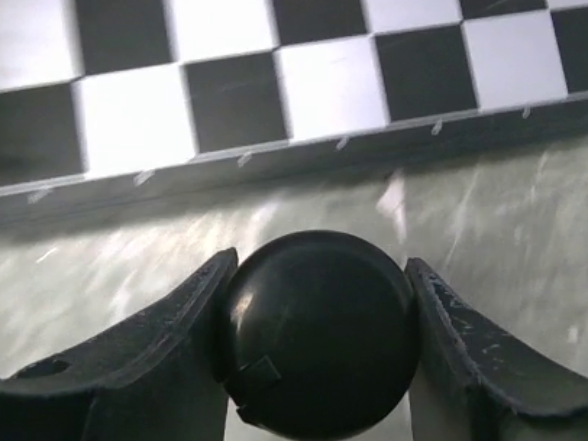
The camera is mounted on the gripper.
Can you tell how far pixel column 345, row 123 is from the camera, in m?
0.21 metres from the camera.
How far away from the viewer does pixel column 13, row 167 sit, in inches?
That's 8 inches.
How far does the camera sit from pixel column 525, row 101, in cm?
Its depth is about 21 centimetres.
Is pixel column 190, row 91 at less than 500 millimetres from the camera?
yes
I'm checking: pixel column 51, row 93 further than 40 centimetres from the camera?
no
